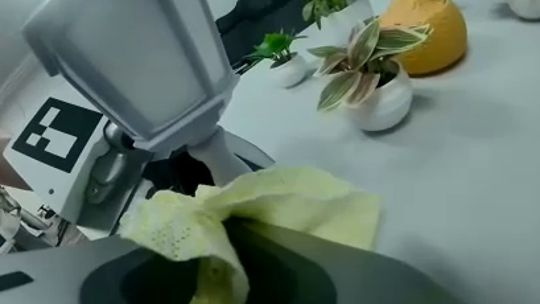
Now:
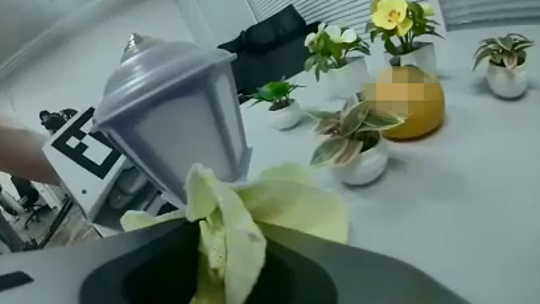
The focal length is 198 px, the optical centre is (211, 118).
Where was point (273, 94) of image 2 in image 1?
[272, 49]
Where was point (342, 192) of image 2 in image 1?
[361, 141]
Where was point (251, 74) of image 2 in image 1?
[250, 39]
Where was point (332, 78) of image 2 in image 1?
[334, 23]
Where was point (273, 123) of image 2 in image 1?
[277, 81]
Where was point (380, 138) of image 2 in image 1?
[399, 69]
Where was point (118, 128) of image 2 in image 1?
moved
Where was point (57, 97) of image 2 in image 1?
hidden
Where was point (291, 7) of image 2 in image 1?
out of view
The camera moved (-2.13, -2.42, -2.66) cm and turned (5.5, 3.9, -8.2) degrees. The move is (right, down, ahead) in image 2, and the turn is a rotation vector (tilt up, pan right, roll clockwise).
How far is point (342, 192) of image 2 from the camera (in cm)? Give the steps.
In image 1: (361, 141)
Lens distortion: too large to triangulate
Estimated depth ≈ 17.6 cm
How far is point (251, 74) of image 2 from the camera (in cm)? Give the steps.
In image 1: (250, 39)
Lens distortion: small
Without the rotation = (250, 39) rotated by (-5.5, -3.9, 8.2) degrees = (244, 66)
Parallax in y = 66 − 74 = -8 px, too small to triangulate
Estimated depth ≈ 111.7 cm
